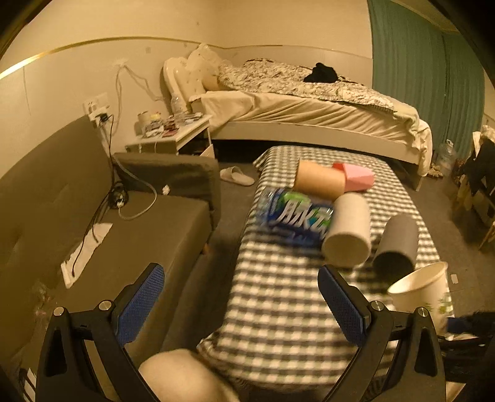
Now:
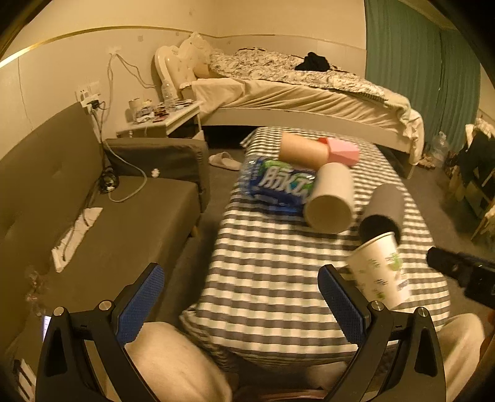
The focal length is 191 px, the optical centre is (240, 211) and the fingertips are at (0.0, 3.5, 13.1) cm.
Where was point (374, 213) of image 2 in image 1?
[390, 249]
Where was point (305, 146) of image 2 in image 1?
[322, 176]
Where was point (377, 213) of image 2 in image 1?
[393, 249]
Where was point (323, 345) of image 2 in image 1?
[335, 375]
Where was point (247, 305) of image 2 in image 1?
[265, 341]
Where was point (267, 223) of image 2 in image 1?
[284, 257]
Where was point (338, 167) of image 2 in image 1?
[355, 199]
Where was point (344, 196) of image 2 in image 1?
[362, 233]
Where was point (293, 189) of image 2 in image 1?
[312, 225]
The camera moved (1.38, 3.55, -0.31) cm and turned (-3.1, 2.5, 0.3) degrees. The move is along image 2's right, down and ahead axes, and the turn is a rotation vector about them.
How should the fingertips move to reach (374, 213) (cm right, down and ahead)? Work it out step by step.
Match in image 1: (390, 249)
Lens distortion: too large to triangulate
Estimated depth ≈ 20.4 cm
Right of the camera ≈ 17.4 cm
Down from the camera ≈ 0.2 cm
From the fingertips = (right, down, depth) - fingertips = (17.4, 0.2, 20.4) - (0.0, 3.5, 13.1) = (17.4, -3.3, 7.3) cm
Between the fingers? no
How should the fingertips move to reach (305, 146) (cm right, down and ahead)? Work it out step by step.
Match in image 1: (322, 176)
Lens distortion: too large to triangulate
Estimated depth ≈ 30.4 cm
Right of the camera ≈ 11.2 cm
Down from the camera ≈ -11.3 cm
From the fingertips = (right, down, depth) - fingertips = (11.2, -11.3, 30.4) - (0.0, 3.5, 13.1) = (11.2, -14.8, 17.3) cm
Between the fingers? no
